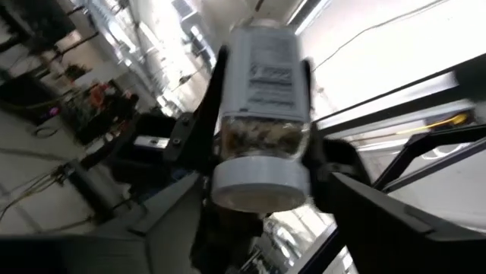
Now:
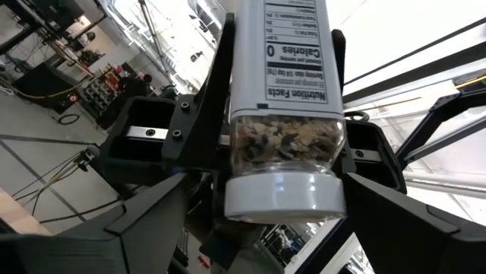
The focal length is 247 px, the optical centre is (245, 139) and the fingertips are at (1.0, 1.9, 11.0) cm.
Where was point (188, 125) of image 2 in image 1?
[186, 133]
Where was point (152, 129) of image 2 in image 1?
[155, 139]
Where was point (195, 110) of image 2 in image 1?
[193, 122]
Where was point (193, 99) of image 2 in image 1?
[192, 115]
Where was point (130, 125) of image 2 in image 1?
[137, 135]
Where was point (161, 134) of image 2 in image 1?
[162, 144]
